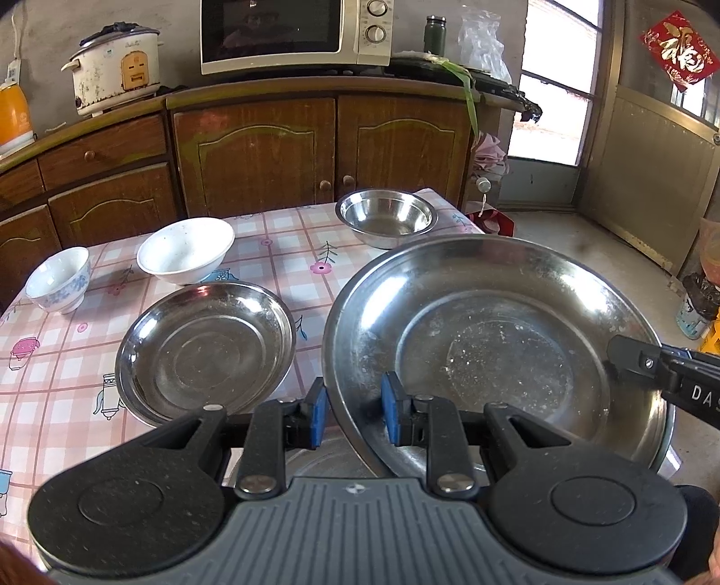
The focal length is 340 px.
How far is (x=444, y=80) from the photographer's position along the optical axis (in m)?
0.70

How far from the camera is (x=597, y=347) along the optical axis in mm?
179

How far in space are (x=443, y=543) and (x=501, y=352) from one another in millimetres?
161

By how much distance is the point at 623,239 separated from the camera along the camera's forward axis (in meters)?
1.65

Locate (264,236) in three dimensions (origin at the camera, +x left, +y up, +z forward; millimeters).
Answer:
(158, 118, 545)

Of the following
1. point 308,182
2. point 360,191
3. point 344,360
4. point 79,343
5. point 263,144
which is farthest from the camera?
point 308,182

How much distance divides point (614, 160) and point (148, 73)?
2384 mm

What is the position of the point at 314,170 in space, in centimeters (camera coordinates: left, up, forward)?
(10.2, 32.3, 74.7)

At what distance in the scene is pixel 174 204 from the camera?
2.289 feet

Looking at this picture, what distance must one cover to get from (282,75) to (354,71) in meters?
0.19

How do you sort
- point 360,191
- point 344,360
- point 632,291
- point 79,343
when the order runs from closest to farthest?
1. point 344,360
2. point 79,343
3. point 360,191
4. point 632,291

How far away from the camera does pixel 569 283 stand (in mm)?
204

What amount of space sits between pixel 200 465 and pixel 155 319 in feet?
1.20

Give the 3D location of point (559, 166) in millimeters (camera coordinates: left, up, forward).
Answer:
(-1286, 893, 1723)

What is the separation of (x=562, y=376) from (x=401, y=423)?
0.433 feet

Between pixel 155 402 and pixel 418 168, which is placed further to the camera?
pixel 418 168

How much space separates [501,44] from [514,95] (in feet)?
0.95

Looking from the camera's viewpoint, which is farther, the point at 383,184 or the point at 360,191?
the point at 383,184

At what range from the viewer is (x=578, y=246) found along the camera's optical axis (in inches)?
60.53

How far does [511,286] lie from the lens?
22.0cm

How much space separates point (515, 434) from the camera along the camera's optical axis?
0.248 ft

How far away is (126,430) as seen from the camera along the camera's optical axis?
0.878 feet

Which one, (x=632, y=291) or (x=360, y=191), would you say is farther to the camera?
(x=632, y=291)
